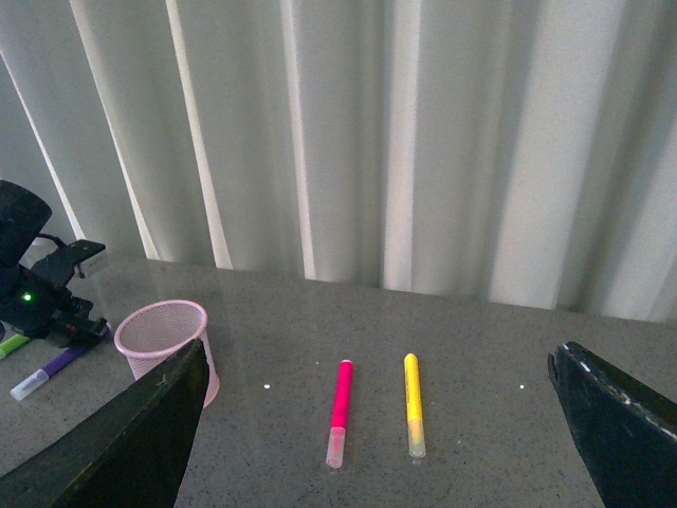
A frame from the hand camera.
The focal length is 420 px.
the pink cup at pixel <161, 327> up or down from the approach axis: Down
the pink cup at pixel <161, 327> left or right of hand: Left
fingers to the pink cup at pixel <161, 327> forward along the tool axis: 29.9 centimetres
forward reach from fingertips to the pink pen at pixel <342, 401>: 23.9 centimetres
